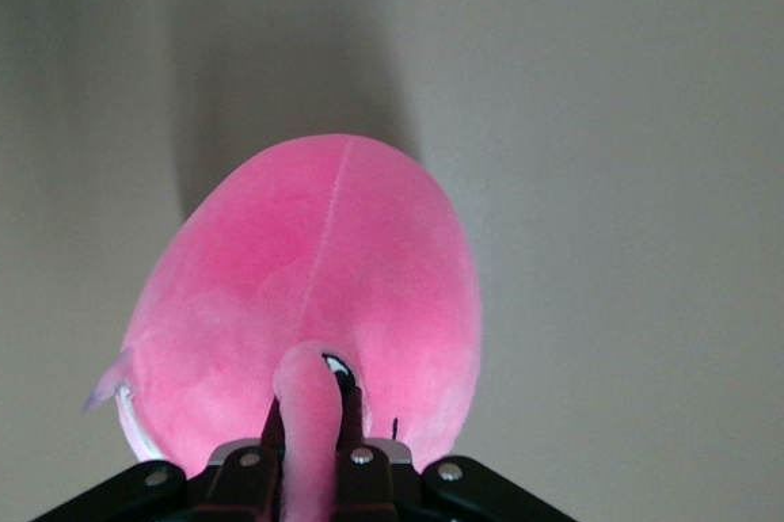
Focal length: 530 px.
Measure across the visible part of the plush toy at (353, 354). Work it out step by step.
Physical span ≈ 13.9 cm
Endpoints: (170, 244), (462, 421)
Apparent span = sqrt((462 - 170)^2 + (421 - 244)^2) = 341 px
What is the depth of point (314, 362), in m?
0.14
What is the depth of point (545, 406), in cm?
39.1
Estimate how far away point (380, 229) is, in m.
0.20
